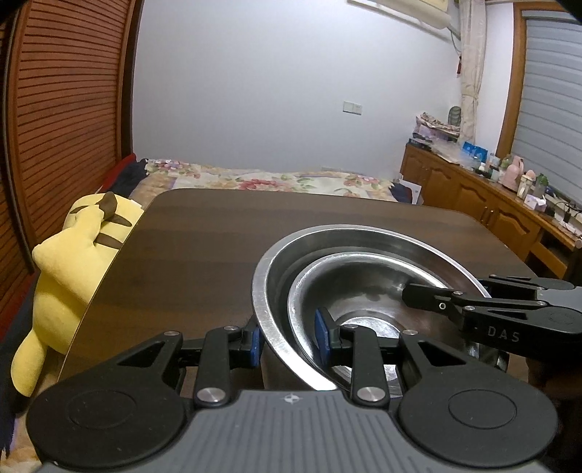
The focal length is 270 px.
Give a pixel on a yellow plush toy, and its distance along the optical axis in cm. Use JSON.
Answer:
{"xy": [69, 269], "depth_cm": 31.3}

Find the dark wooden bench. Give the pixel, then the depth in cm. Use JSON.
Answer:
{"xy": [204, 247], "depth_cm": 31.0}

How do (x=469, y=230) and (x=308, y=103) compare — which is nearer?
(x=469, y=230)

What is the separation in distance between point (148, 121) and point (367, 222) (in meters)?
2.187

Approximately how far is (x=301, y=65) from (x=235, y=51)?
21.21 inches

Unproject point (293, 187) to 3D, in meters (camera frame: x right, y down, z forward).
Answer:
(-0.002, -0.332, 1.342)

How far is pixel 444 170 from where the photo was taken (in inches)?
69.69

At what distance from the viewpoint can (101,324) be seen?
19.0cm

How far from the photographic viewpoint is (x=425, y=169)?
6.578 ft

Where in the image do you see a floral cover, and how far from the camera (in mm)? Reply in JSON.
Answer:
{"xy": [276, 180], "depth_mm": 1400}

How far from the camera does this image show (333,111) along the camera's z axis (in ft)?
6.688

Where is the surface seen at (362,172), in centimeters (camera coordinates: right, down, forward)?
(63.3, -74.9, 238.5)

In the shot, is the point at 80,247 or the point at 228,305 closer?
the point at 228,305

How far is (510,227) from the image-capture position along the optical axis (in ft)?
3.889

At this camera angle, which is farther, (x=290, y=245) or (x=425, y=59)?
(x=425, y=59)

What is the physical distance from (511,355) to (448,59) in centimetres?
281.2

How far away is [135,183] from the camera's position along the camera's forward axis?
1022mm

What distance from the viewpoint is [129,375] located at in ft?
0.199

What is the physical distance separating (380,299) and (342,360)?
126mm

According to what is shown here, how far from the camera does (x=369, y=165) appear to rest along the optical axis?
2.352 metres
